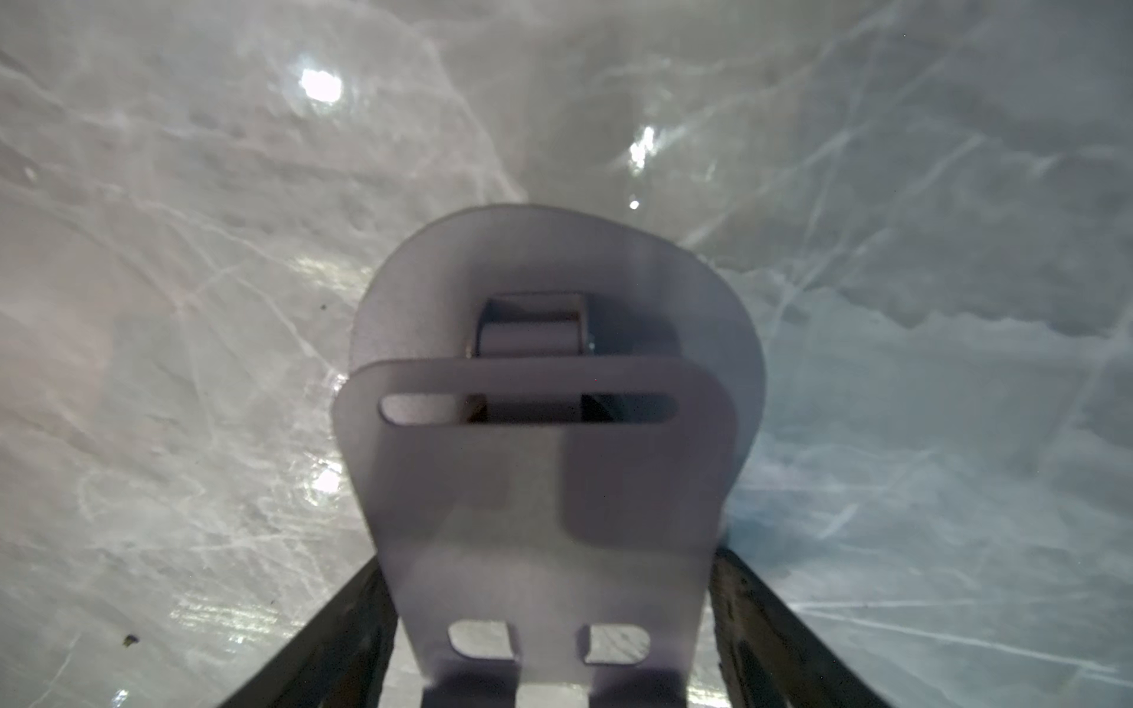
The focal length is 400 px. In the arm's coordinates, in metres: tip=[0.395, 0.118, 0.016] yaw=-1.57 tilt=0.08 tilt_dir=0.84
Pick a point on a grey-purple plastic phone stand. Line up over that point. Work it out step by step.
Grey-purple plastic phone stand: pixel (540, 491)
Spot straight below the gripper: (556, 572)
Gap right in the picture: about -0.002 m
Gap up in the picture: about 0.039 m
Picture right, in the arm's axes = (cos(yaw), sin(yaw)) = (cos(-1.57), sin(-1.57)) = (0.001, -1.000)
Picture up, in the arm's axes = (-sin(yaw), cos(yaw)) = (1.000, 0.001)
Move = gap right * picture right + gap up * picture up = -0.002 * (0.001, -1.000) + 0.039 * (1.000, 0.001) = (0.039, 0.002) m
Target = tip + move = (0.395, 0.118) + (0.039, 0.002) = (0.434, 0.120) m
Distance to move = sqrt(0.039^2 + 0.002^2) = 0.039 m
Already lined up (within 0.02 m)? 0.039 >= 0.02, so no
